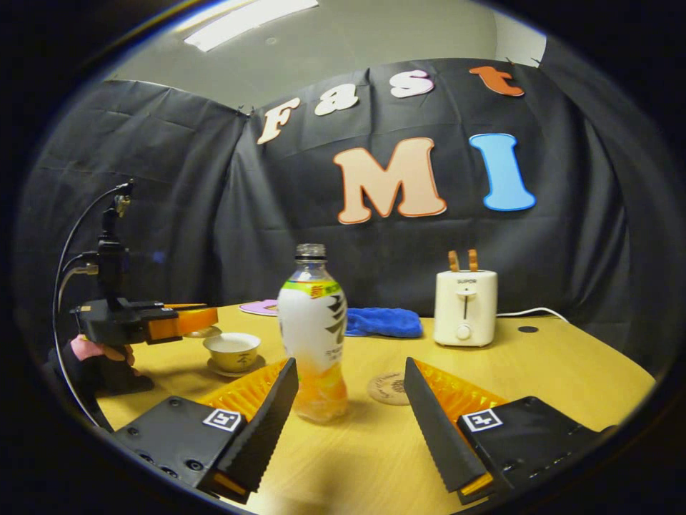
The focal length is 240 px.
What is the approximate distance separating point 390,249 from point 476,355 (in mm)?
517

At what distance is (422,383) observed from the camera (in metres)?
0.101

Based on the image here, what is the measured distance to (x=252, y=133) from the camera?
1.195m

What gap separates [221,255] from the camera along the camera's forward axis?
1.261m

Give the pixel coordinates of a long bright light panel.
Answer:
(251, 14)

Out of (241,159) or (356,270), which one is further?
(241,159)

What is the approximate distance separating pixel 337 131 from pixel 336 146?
87 millimetres

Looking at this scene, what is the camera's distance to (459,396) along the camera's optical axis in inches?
3.24

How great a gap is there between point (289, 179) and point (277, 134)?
0.396 m

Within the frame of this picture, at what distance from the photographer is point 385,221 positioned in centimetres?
80.8

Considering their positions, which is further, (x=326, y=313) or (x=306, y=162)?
(x=306, y=162)

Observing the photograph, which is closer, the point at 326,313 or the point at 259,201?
the point at 326,313

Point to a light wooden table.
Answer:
(541,372)

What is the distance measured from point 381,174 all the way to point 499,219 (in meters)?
0.456

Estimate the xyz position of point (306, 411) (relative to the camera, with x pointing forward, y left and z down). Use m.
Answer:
(0.201, 0.045, 0.195)

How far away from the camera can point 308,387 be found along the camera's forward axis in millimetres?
194

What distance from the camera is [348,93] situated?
0.815m

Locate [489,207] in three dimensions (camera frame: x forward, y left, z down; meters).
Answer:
(0.617, -0.468, -0.186)

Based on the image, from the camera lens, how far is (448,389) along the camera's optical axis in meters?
0.091
